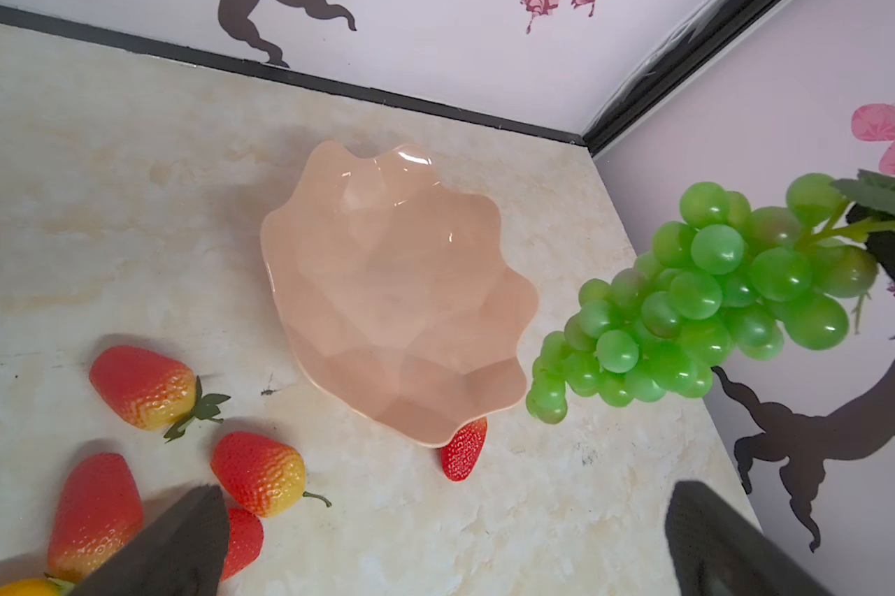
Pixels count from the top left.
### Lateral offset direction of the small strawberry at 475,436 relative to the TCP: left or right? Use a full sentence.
The small strawberry at 475,436 lies to the gripper's right.

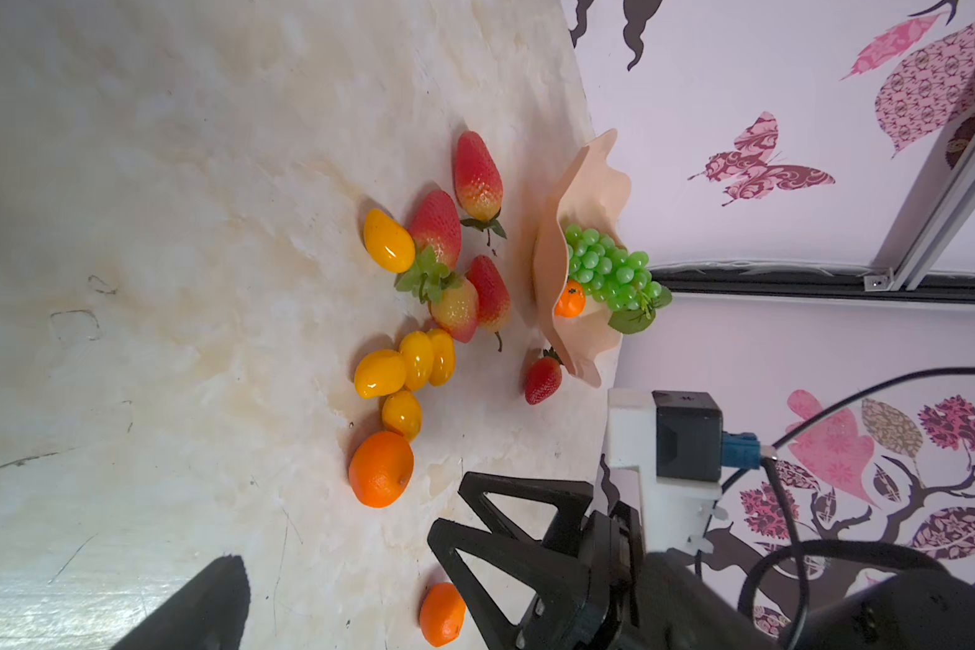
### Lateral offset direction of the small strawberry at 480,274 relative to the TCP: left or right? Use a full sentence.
The small strawberry at 480,274 lies to the gripper's right.

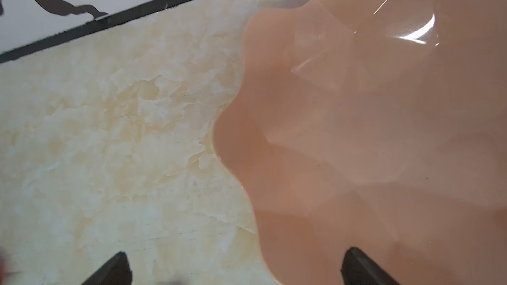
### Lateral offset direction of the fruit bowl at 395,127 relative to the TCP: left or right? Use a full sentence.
The fruit bowl at 395,127 lies to the gripper's right.

